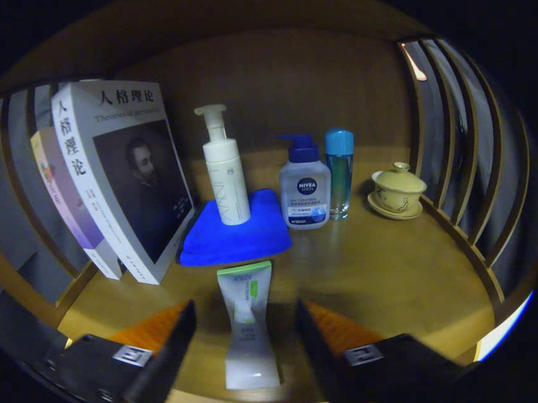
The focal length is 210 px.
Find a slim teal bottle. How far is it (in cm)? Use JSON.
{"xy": [338, 137], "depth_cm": 19.3}
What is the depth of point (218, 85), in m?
0.246
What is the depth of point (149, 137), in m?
0.212
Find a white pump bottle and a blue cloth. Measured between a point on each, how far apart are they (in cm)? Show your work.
White pump bottle: pixel (223, 160), depth ≈ 22.8 cm
Blue cloth: pixel (220, 244), depth ≈ 23.6 cm
Offset across the image ≈ 11.1 cm
Depth offset = 23.6 - 22.8 = 0.8 cm
Distance = √(offset across the image² + depth offset²) = √(11.1² + 0.8²) = 11.1 cm
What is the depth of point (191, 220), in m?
0.313
